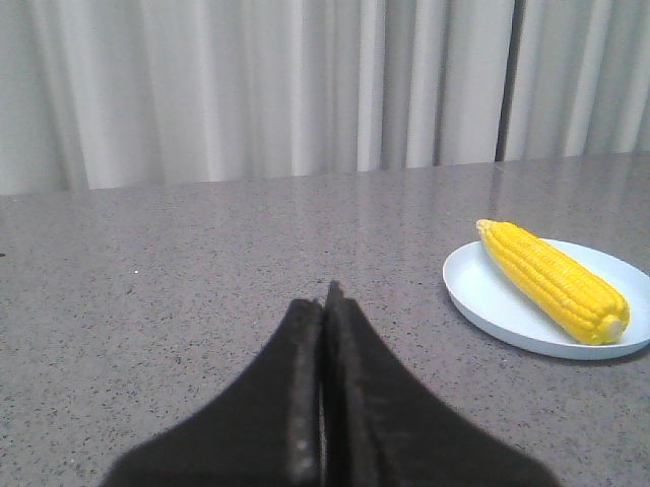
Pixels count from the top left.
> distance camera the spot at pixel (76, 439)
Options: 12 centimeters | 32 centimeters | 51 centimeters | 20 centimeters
32 centimeters
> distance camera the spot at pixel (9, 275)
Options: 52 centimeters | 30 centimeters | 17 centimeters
52 centimeters
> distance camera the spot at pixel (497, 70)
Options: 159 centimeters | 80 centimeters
80 centimeters
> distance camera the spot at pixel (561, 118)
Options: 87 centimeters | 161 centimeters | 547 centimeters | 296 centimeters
87 centimeters
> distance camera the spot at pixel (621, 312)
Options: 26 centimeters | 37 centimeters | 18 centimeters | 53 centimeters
37 centimeters
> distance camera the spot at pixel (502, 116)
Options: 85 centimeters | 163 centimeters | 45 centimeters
85 centimeters
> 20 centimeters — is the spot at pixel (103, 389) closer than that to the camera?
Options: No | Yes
No
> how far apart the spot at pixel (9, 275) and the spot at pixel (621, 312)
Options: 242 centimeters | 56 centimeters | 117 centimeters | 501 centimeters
56 centimeters
